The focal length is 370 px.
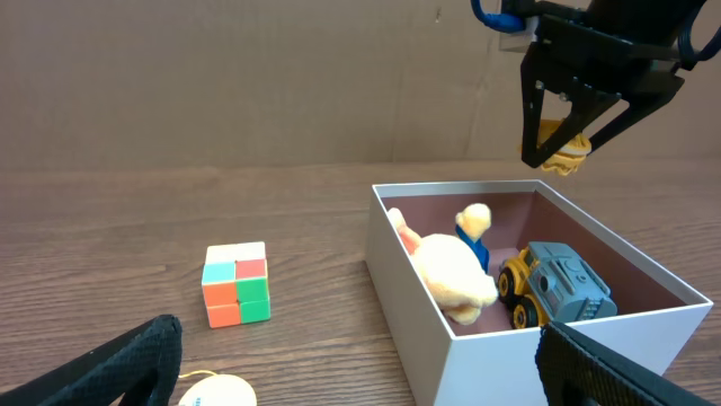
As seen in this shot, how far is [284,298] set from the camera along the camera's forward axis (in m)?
0.343

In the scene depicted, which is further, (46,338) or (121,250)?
(121,250)

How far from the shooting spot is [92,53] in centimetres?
47.4

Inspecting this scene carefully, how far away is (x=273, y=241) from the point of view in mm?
419

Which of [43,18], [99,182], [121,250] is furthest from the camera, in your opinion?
[99,182]

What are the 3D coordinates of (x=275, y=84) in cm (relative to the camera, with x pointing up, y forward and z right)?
(17.9, 54.4, -12.9)

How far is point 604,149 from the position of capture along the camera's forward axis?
2.443 ft

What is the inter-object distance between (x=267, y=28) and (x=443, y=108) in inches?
12.07

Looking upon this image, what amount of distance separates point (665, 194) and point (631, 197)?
74mm

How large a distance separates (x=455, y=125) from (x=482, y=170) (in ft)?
0.305

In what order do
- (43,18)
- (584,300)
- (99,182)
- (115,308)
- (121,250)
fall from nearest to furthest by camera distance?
(584,300), (115,308), (121,250), (43,18), (99,182)

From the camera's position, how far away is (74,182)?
1.672 ft

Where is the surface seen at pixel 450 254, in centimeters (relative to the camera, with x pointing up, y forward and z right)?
(-4.2, 30.7, 7.3)

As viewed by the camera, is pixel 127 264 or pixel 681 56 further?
pixel 127 264

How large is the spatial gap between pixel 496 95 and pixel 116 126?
60.5cm

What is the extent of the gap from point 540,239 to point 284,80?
1.344 feet

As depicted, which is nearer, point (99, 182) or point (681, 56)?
point (681, 56)

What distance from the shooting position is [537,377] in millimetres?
241

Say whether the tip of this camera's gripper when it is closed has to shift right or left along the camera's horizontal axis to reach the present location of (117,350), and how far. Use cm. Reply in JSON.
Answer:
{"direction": "left", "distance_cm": 4.8}

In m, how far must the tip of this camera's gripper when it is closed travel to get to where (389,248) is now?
0.214

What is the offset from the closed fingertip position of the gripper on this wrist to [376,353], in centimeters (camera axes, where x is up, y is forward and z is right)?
(-8.7, 20.1, 1.3)

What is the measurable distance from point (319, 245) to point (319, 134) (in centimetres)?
24.1

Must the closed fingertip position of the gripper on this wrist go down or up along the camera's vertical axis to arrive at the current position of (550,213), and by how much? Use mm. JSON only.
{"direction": "up", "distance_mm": 24}

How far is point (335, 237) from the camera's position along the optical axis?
43.5 cm

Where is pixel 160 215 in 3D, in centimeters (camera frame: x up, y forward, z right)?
(-1.4, 45.0, -24.9)

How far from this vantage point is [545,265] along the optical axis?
0.306m

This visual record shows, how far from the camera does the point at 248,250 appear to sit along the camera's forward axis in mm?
318
